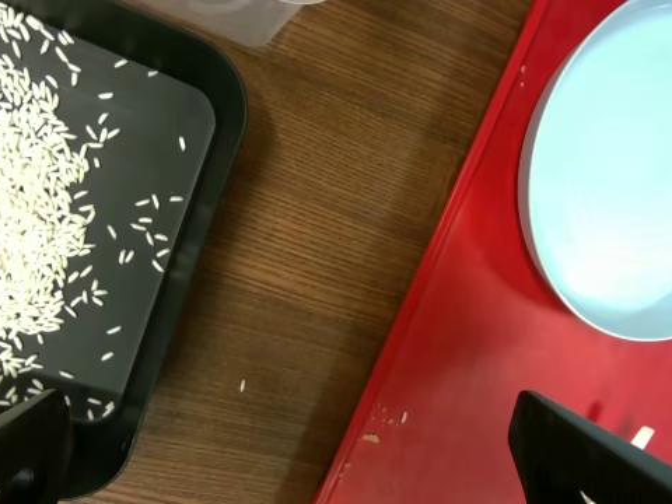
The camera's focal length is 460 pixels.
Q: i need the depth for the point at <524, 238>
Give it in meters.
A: about 0.253 meters
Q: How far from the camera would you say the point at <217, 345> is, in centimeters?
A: about 21.7 centimeters
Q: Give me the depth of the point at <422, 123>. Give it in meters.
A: about 0.226 meters
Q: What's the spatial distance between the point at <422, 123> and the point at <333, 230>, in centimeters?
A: about 6.7 centimeters
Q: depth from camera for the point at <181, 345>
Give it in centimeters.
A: about 21.2 centimeters
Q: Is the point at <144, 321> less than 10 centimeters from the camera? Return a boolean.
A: false
